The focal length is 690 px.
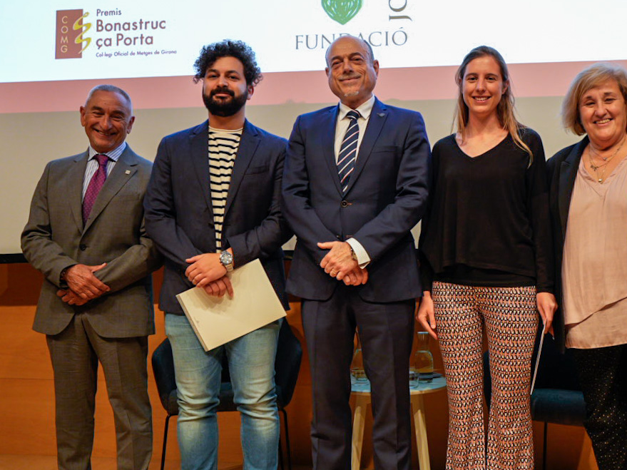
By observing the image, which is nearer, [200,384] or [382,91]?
[200,384]

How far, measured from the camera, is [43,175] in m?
2.84

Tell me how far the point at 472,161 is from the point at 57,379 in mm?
1746

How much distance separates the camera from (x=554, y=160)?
90.9 inches

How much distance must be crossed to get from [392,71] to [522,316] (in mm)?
1396

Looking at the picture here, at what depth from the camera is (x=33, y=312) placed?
3.72m

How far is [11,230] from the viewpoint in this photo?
3.45 meters

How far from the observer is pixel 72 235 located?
8.78 ft

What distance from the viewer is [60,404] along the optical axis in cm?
266

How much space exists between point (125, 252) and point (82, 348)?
398 mm

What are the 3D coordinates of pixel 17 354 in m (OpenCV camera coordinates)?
(-1.56, 0.63, 3.75)

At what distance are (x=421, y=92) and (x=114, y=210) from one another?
4.58ft

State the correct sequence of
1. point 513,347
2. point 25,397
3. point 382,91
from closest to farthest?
1. point 513,347
2. point 382,91
3. point 25,397

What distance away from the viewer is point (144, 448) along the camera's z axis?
2600mm

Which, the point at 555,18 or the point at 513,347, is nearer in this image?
the point at 513,347

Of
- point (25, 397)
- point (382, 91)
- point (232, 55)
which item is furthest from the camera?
point (25, 397)

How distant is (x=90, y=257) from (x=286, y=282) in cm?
75

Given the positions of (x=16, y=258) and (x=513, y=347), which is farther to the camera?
(x=16, y=258)

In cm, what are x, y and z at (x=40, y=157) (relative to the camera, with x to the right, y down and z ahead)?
(-131, -37, 344)

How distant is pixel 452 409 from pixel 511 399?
20cm

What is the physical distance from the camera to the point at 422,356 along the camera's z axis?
114 inches

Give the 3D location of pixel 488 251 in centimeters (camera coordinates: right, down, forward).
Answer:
(56, 5, 214)

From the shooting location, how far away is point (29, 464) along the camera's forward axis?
3.54 metres
